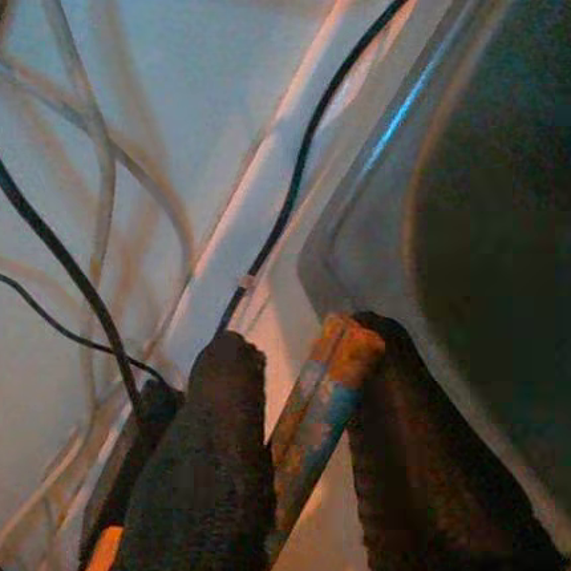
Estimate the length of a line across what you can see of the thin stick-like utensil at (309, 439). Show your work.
Real span: about 1.1 cm
Endpoints: (276, 423), (332, 451)
Span in the image = sqrt((332 - 276)^2 + (451 - 423)^2) = 63 px
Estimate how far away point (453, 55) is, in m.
0.24
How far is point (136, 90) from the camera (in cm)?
29.4
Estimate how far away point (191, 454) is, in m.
0.07
